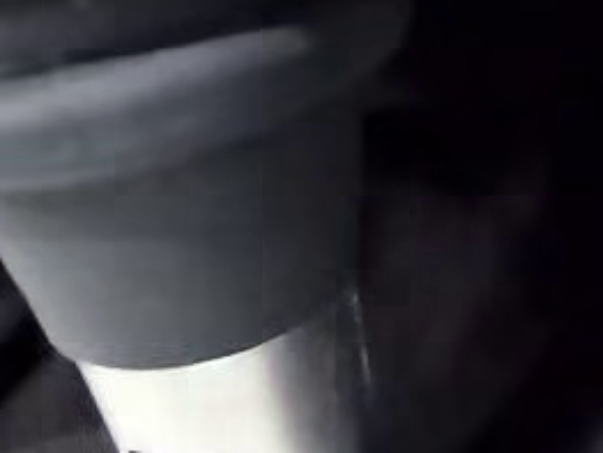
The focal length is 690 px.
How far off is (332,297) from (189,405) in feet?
0.050

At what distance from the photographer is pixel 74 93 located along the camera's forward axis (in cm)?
4.6

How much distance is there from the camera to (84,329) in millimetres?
60

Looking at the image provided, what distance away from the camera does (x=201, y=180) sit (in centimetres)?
5.0

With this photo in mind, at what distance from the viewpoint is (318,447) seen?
0.065 m

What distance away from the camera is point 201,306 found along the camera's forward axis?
0.185 feet

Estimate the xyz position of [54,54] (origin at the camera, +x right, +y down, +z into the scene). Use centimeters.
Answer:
(-1.6, -1.1, 4.7)

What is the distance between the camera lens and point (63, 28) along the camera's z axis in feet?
0.149

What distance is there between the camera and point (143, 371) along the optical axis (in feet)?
0.200

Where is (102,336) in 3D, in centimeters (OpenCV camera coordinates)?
(-1.6, 0.9, 6.0)

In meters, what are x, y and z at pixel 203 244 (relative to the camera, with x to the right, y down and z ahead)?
(-0.007, 0.001, 0.053)

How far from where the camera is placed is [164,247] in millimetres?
54

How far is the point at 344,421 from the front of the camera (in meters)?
0.066
